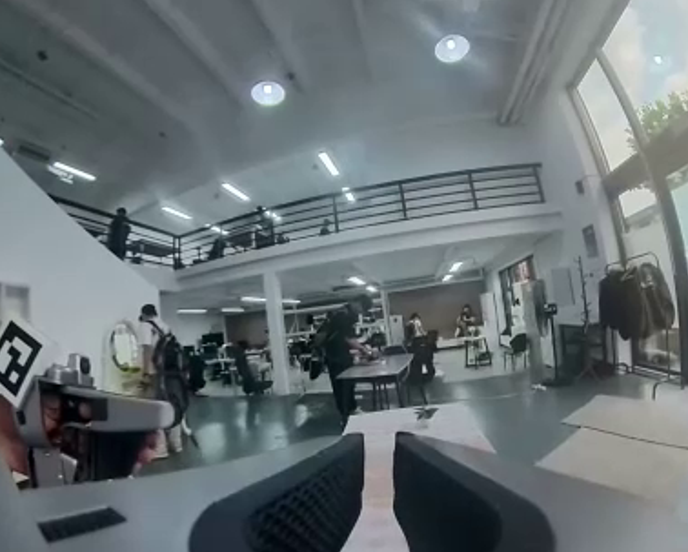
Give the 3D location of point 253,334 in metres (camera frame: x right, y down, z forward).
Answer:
(-1.802, 1.135, 5.270)

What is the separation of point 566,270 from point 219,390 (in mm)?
6792

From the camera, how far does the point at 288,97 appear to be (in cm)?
426.4

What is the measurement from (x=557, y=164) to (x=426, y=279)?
3.263 m

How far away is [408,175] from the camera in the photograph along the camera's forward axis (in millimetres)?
4809

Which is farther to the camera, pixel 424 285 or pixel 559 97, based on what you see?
pixel 424 285

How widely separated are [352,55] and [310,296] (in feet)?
14.143

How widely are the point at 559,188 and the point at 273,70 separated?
510.7 centimetres

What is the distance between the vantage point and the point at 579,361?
3041mm

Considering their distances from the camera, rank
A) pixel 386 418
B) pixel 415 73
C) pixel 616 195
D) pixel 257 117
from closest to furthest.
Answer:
pixel 386 418
pixel 616 195
pixel 415 73
pixel 257 117

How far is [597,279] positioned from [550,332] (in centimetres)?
105.8

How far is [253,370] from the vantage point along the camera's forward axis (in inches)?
192.45

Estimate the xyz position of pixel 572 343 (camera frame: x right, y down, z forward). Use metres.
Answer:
(3.447, 0.988, 3.219)

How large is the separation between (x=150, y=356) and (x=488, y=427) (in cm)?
364.9

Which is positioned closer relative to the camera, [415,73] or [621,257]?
[621,257]

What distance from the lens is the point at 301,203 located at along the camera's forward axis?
5.232m

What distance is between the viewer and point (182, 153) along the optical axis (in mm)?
4761

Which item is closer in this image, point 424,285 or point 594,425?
point 594,425

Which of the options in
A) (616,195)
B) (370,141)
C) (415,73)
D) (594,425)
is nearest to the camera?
(594,425)

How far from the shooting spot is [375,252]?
4.637 metres

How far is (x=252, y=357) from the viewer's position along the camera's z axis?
4.978 metres

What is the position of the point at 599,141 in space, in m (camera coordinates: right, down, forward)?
(3.615, -2.061, 2.761)

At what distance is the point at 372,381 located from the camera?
2.420 meters
